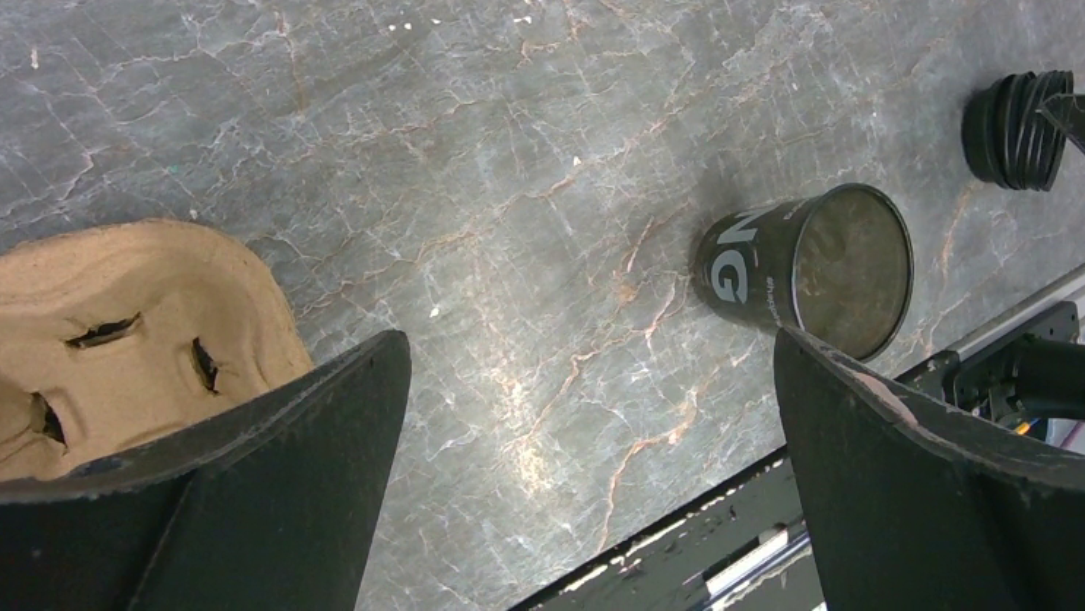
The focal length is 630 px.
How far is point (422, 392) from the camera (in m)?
0.298
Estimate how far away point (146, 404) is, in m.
0.214
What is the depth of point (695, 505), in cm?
38.4
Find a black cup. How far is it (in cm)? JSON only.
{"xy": [803, 263], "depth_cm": 28.9}
